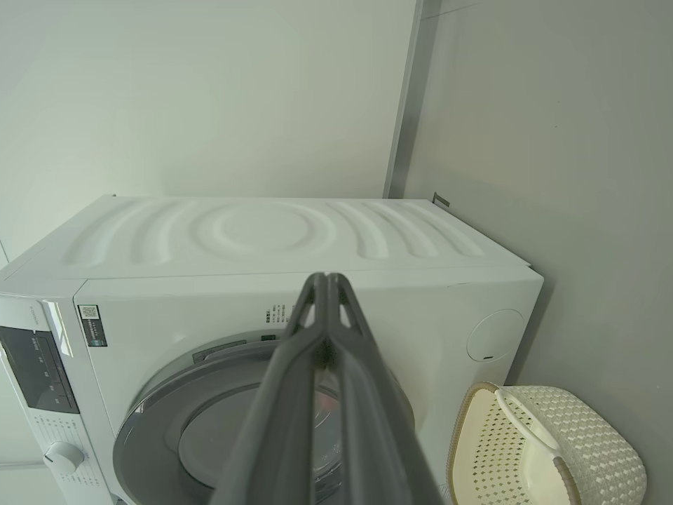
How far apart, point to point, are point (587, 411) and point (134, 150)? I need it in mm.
Roughly 890 mm.
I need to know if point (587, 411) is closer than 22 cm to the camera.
No.
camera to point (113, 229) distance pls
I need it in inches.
Roughly 19.0 in.
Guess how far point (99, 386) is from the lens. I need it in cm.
Roughly 39.4 cm.
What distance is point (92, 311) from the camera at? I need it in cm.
Roughly 34.9 cm.
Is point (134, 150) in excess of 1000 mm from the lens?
No.
